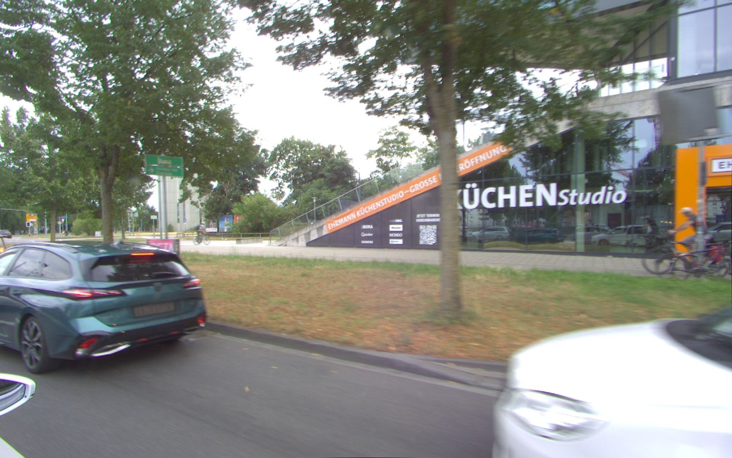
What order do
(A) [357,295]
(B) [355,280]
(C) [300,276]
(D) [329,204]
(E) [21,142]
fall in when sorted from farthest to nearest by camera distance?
(D) [329,204] > (E) [21,142] > (C) [300,276] > (B) [355,280] > (A) [357,295]

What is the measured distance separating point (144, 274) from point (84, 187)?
1448 inches

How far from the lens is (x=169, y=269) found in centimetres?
479

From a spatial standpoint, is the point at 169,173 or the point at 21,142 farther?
the point at 21,142

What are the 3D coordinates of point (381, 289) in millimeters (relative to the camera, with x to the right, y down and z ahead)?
(337, 1176, 8556)

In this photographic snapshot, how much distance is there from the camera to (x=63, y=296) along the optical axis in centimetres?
405

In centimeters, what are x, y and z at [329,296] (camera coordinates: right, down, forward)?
(-78, 123, 796)

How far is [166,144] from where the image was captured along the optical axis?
33.6ft

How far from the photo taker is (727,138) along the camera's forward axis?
3.96 meters

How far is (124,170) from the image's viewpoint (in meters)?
11.2

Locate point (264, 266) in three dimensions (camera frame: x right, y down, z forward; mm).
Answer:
(-3608, 1052, 13168)

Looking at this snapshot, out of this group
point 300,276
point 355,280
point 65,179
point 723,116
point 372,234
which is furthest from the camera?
point 65,179

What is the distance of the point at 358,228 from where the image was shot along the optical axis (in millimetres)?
22786

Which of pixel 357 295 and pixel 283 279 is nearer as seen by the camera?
pixel 357 295

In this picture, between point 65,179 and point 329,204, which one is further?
point 329,204

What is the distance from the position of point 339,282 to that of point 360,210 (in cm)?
1323

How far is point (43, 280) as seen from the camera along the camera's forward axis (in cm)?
433

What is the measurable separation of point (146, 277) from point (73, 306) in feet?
2.47

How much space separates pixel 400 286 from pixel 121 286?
6025mm

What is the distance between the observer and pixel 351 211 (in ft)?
75.6

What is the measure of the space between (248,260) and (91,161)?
6176mm

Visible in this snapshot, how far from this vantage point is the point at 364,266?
12638mm

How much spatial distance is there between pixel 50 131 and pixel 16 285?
8.47 m
